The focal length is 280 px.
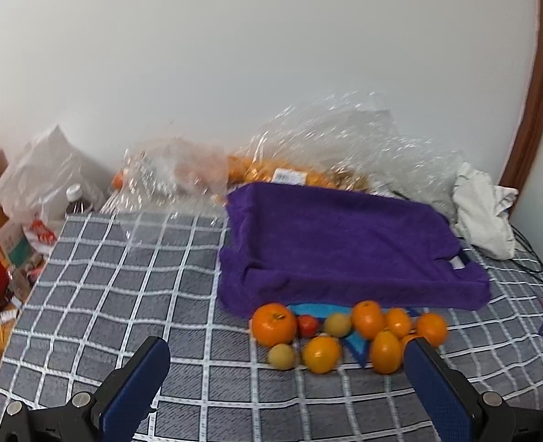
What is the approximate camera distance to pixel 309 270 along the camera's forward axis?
332 mm

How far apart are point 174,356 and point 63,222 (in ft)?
1.291

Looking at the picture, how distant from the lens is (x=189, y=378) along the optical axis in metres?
0.206

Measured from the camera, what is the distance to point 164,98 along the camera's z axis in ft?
1.648

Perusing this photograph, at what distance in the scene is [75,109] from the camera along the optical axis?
48.4 cm

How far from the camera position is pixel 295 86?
508 mm

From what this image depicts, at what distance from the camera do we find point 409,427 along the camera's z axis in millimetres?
173

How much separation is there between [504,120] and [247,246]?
743 millimetres

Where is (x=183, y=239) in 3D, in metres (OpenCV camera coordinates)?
(-0.118, 0.023, 0.360)

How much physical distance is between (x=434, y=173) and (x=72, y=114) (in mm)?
815

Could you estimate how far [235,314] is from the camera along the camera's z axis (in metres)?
0.269

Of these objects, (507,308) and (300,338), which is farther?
(507,308)

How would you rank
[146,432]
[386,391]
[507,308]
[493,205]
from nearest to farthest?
[146,432]
[386,391]
[507,308]
[493,205]

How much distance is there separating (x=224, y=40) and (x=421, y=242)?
0.506 m

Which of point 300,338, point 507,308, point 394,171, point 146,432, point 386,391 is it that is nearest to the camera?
point 146,432

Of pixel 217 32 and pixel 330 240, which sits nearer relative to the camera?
pixel 330 240

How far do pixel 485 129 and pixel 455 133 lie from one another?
0.346 feet

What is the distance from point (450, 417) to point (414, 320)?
25.2cm

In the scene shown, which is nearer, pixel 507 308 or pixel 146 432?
pixel 146 432

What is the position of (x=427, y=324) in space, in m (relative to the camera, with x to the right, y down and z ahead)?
(0.166, 0.106, 0.249)

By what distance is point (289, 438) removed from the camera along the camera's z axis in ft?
0.547

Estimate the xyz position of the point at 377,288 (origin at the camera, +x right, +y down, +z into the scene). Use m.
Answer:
(0.115, 0.072, 0.282)

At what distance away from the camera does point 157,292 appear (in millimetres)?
282
